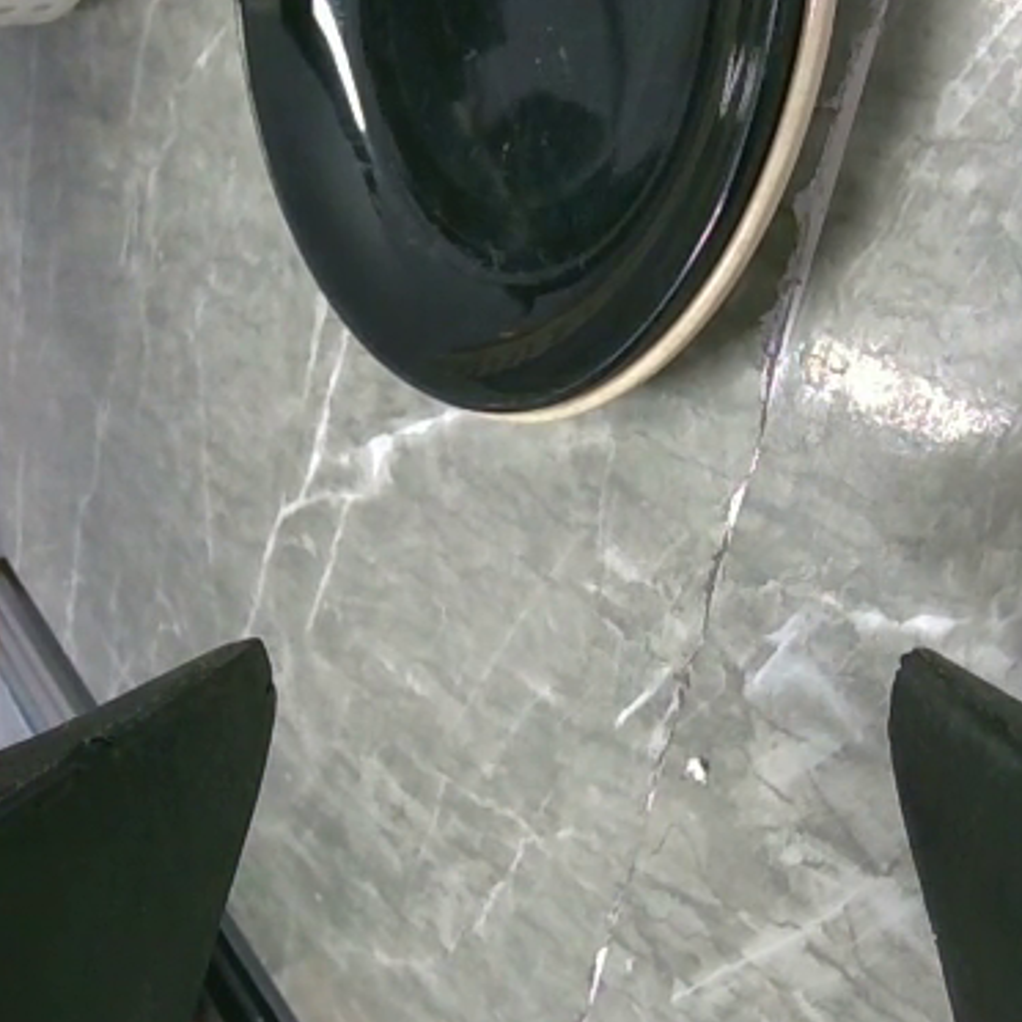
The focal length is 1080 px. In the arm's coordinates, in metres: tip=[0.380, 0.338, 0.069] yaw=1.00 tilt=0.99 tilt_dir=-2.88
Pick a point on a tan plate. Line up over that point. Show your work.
Tan plate: pixel (641, 369)
Going straight down, the gripper lands at: (815, 590)
Error right in the image ≈ -0.022 m
Error up in the image ≈ 0.037 m
Image right, in the arm's axes = (cos(yaw), sin(yaw)) = (cos(1.00), sin(1.00)) = (0.540, 0.841)
Image up, in the arm's axes = (-sin(yaw), cos(yaw)) = (-0.841, 0.540)
Move = error right × image right + error up × image up = -0.022 × (0.540, 0.841) + 0.037 × (-0.841, 0.540) = (-0.043, 0.001) m
New position = tip + move = (0.380, 0.338) + (-0.043, 0.001) = (0.337, 0.339) m
Distance to move = √((-0.043)² + 0.001²) = 0.043 m
Lined up before the move (within 0.02 m)? 0.043 ≥ 0.02, so no
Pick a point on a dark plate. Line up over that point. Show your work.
Dark plate: pixel (520, 81)
Going straight down, the gripper lands at: (815, 590)
Error right in the image ≈ -0.056 m
Error up in the image ≈ 0.084 m
Image right, in the arm's axes = (cos(yaw), sin(yaw)) = (cos(1.00), sin(1.00)) = (0.540, 0.841)
Image up, in the arm's axes = (-sin(yaw), cos(yaw)) = (-0.841, 0.540)
Move = error right × image right + error up × image up = -0.056 × (0.540, 0.841) + 0.084 × (-0.841, 0.540) = (-0.101, -0.002) m
New position = tip + move = (0.380, 0.338) + (-0.101, -0.002) = (0.279, 0.336) m
Distance to move = √((-0.101)² + (-0.002)²) = 0.101 m
Lined up before the move (within 0.02 m)? 0.101 ≥ 0.02, so no
